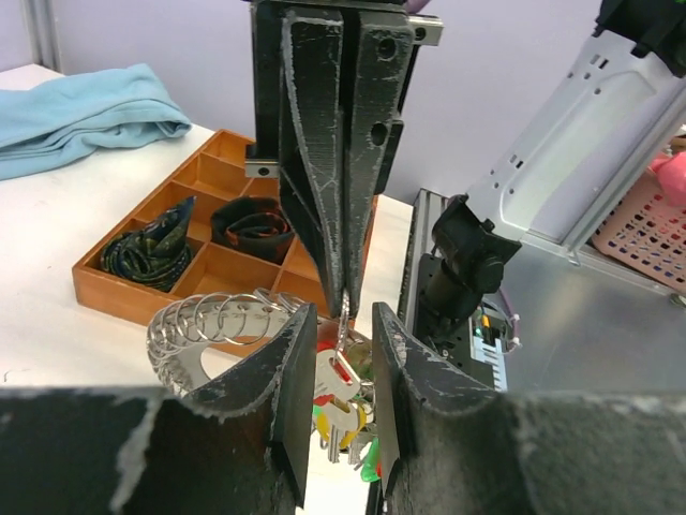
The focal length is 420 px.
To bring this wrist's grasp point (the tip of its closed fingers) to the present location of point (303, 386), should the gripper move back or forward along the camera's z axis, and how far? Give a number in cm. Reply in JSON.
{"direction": "back", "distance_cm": 4.9}

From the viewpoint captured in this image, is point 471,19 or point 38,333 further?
point 471,19

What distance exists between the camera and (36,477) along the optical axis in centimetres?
3.0

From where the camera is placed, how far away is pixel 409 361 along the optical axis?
0.093m

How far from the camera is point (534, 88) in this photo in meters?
0.647

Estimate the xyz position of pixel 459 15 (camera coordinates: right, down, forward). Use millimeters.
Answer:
(160, -352, 606)

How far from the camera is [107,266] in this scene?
380 mm

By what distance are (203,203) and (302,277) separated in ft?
0.542

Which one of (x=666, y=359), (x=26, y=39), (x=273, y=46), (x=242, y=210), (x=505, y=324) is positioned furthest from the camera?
(x=26, y=39)

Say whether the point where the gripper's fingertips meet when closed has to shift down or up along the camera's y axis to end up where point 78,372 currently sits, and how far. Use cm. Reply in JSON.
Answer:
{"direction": "down", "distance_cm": 7.8}

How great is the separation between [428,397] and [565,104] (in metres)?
0.386

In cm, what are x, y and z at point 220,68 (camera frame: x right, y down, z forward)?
(-22.1, -32.3, 71.2)

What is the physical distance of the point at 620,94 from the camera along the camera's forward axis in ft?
1.141

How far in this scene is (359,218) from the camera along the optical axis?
0.587 ft

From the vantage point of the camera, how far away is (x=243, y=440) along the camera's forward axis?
0.154 ft

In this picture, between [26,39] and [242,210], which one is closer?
[242,210]

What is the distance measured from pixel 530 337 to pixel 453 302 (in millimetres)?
140

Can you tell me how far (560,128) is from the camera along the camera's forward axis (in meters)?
0.375

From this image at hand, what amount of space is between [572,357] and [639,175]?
1.135 feet

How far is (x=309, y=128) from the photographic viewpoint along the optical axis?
0.165 metres

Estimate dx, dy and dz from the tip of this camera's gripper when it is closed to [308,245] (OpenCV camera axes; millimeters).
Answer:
(-18, -25, 61)

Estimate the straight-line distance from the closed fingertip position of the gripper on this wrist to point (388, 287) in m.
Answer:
0.407

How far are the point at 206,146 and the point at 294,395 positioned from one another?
0.567 metres

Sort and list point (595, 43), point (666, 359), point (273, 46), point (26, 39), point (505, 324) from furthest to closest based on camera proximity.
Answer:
point (26, 39), point (666, 359), point (505, 324), point (595, 43), point (273, 46)

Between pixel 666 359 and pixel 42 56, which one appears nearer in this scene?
pixel 666 359

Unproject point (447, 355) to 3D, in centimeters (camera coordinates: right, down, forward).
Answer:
(11.0, 11.1, 46.9)

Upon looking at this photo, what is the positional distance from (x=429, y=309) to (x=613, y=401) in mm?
490
